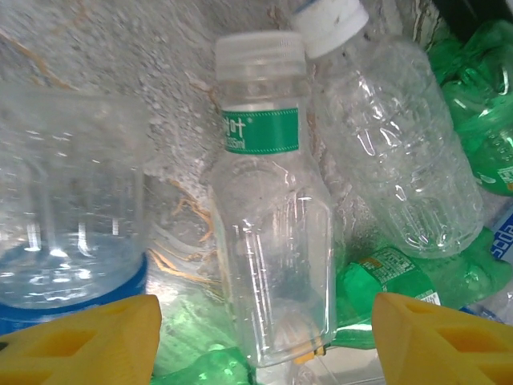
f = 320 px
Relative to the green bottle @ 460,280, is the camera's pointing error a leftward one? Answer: yes
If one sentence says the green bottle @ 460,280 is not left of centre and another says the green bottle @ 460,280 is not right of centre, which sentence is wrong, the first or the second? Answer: the second
